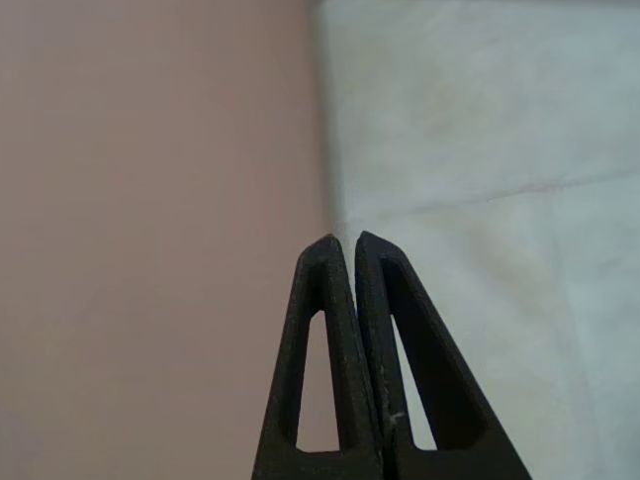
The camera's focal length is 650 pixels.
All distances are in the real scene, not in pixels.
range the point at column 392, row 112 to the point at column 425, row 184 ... 16 centimetres
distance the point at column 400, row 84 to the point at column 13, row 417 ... 103 centimetres
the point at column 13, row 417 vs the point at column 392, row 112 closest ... the point at column 13, row 417
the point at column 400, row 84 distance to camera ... 120 centimetres
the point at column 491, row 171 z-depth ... 108 centimetres
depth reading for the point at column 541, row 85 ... 113 centimetres
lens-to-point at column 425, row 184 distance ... 109 centimetres
